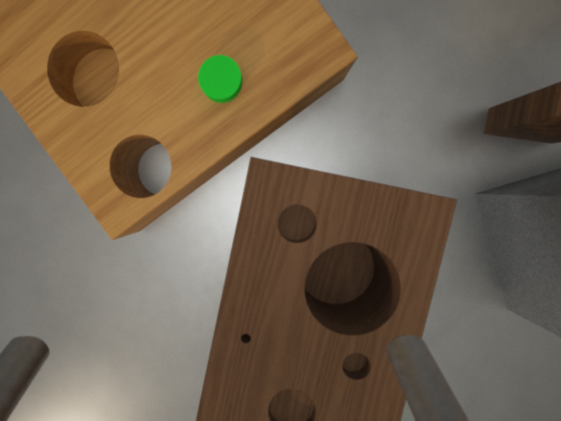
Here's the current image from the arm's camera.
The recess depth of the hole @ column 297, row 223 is 0.9cm.
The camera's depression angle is 86°.
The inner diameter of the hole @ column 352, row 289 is 4.3cm.
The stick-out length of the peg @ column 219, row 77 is 0.8cm.
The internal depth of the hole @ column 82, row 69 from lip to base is 2.4cm.
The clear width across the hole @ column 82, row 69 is 3.8cm.
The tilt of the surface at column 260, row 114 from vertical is 90°.
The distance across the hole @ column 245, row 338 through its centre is 0.5cm.
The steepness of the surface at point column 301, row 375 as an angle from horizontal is 0°.
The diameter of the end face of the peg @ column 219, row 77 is 2.1cm.
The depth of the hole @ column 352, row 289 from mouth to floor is 4.4cm.
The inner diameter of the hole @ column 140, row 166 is 3.3cm.
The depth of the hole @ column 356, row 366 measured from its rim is 0.8cm.
